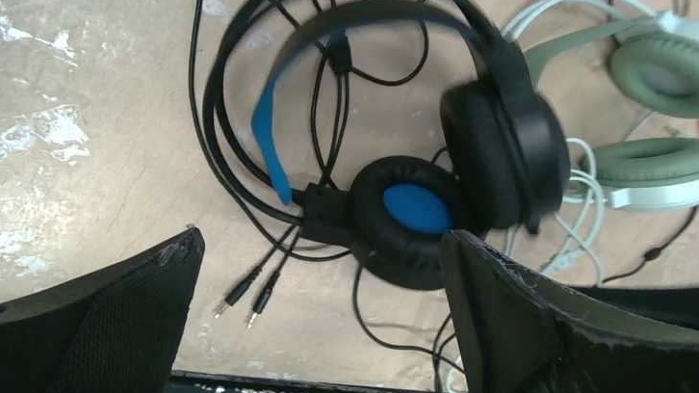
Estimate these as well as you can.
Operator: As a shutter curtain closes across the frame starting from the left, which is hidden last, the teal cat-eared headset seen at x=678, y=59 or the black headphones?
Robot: The teal cat-eared headset
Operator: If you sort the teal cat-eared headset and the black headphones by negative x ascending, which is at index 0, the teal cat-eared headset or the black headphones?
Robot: The teal cat-eared headset
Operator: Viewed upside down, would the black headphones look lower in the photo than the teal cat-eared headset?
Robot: No
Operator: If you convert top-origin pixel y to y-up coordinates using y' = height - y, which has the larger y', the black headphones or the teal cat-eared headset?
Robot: The teal cat-eared headset
